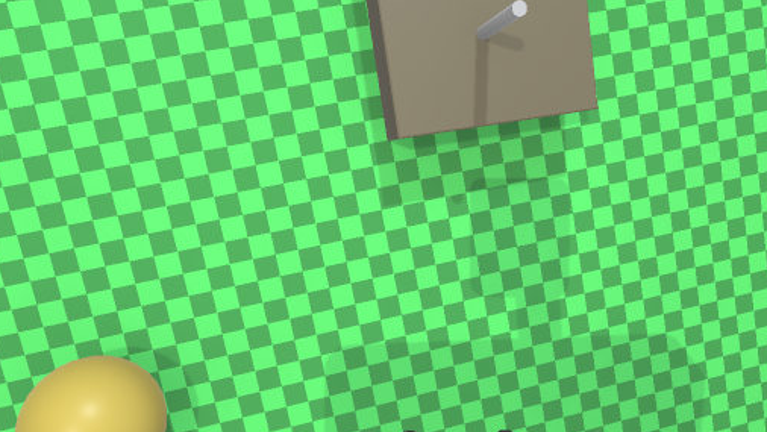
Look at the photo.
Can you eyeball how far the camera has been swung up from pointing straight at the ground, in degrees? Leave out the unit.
10

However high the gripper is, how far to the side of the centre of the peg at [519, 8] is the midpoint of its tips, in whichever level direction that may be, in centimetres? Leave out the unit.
10

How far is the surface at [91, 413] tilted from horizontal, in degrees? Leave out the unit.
36

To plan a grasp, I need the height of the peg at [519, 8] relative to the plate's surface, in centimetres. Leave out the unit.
3

